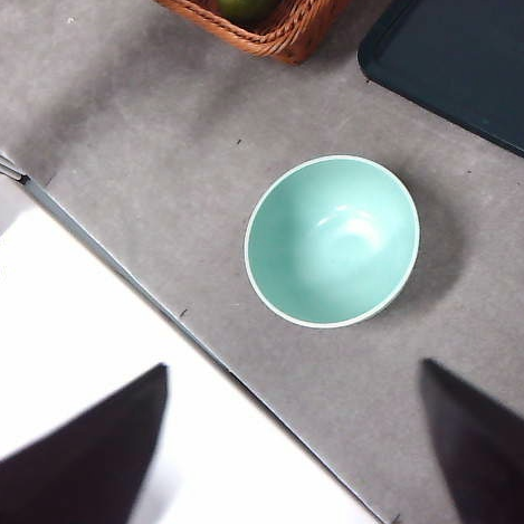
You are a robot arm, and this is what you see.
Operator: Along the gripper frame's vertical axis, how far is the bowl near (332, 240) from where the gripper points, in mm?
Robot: 59 mm down.
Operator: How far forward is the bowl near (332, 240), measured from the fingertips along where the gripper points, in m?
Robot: 0.264 m.
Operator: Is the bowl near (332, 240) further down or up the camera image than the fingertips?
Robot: Up.
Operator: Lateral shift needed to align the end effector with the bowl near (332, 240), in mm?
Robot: 31 mm to the right.
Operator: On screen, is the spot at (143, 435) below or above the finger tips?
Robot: Below.
